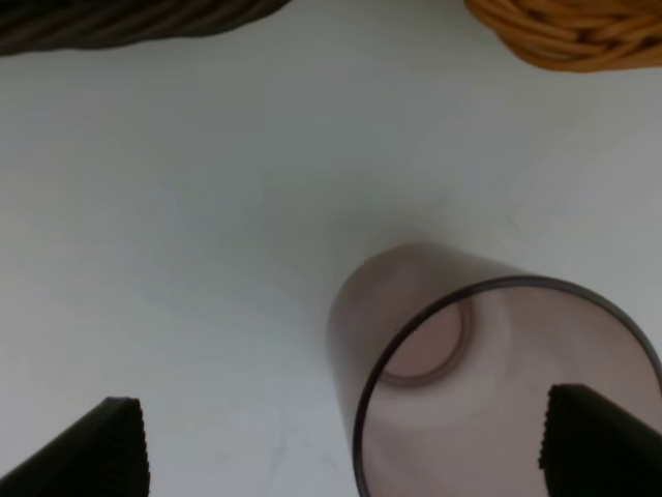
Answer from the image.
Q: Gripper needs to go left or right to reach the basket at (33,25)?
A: left
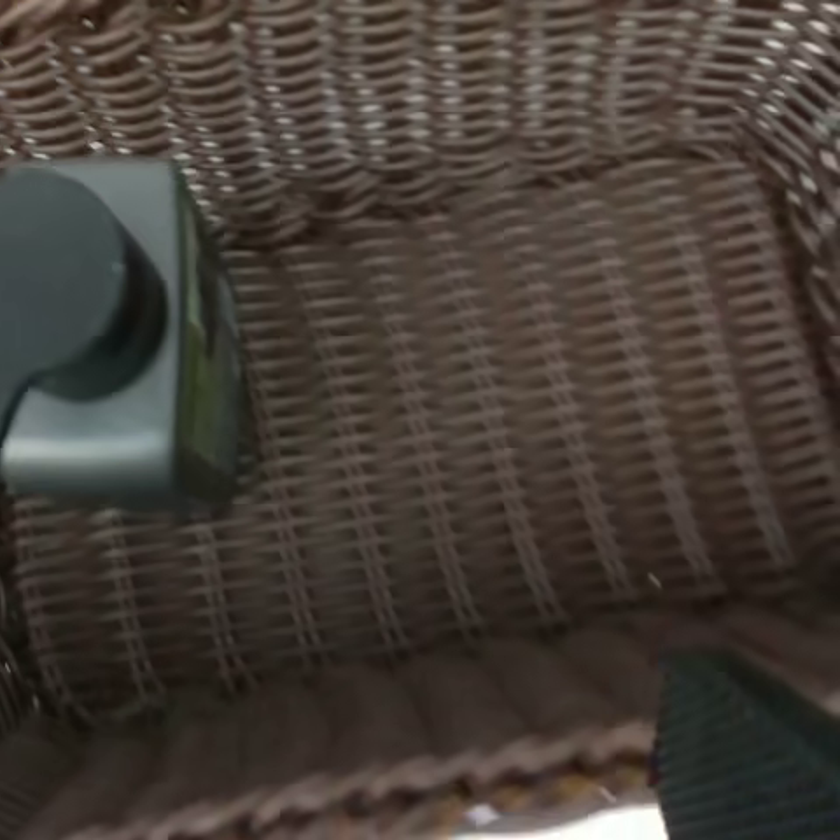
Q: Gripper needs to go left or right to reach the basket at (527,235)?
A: right
